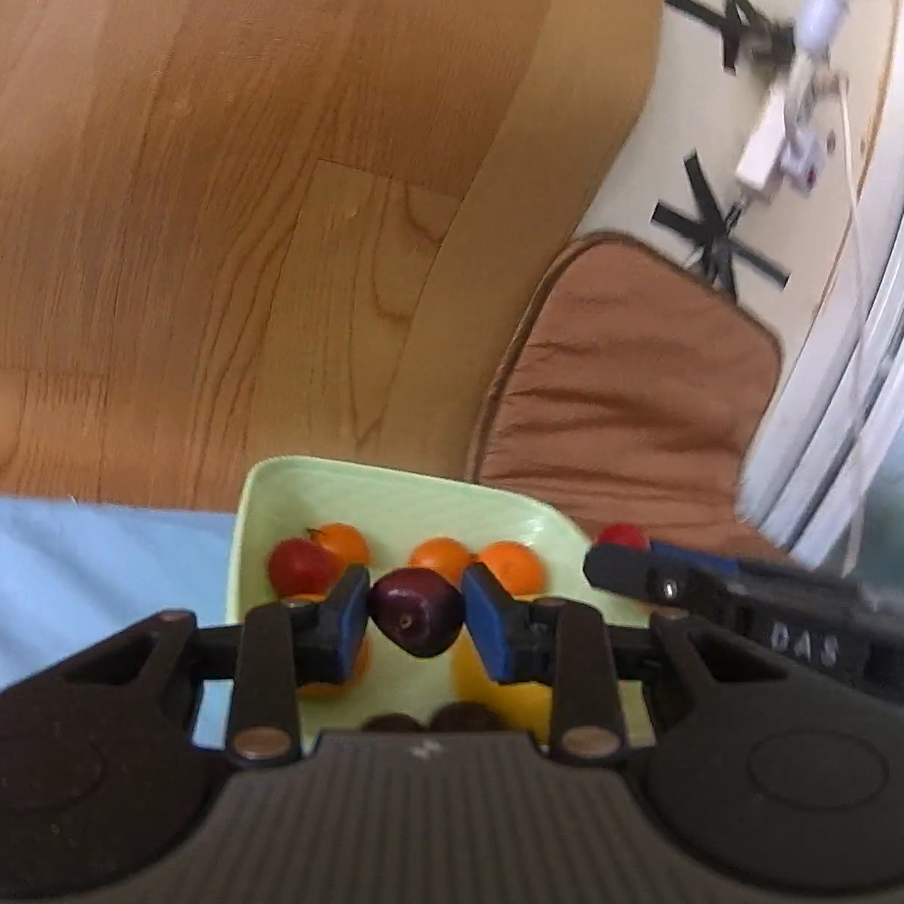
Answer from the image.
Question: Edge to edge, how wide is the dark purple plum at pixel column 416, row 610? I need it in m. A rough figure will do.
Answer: Roughly 0.03 meters.

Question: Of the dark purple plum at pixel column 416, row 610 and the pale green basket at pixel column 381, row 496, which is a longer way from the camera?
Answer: The pale green basket.

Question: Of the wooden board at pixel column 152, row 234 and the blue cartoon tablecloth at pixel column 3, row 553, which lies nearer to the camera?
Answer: the blue cartoon tablecloth

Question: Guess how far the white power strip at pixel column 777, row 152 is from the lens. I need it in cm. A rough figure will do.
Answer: The white power strip at pixel column 777, row 152 sits about 33 centimeters away.

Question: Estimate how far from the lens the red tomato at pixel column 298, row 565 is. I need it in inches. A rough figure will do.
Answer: Close to 9 inches.

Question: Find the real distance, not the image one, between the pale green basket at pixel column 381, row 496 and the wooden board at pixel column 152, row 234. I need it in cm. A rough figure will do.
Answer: About 19 centimeters apart.

